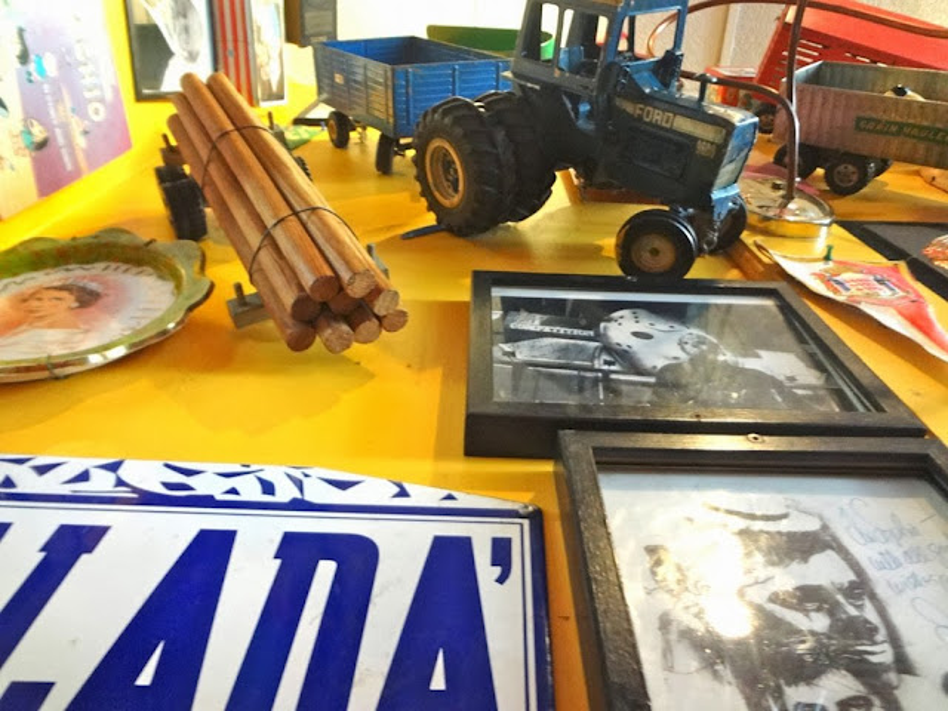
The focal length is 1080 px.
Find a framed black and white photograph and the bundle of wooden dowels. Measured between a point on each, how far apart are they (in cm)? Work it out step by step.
Framed black and white photograph: pixel (656, 365), depth ≈ 60.9 cm
Bundle of wooden dowels: pixel (280, 224), depth ≈ 62.2 cm
Offset in the image plane ≈ 23.0 cm
Depth offset = 62.2 - 60.9 = 1.3 cm
Straight-line distance = √(offset in the image plane² + depth offset²) = √(23.0² + 1.3²) = 23.0 cm
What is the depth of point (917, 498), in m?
0.52
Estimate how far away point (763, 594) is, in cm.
47.0
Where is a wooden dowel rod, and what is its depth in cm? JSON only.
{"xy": [255, 187], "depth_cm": 65.4}
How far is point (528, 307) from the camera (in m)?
0.66
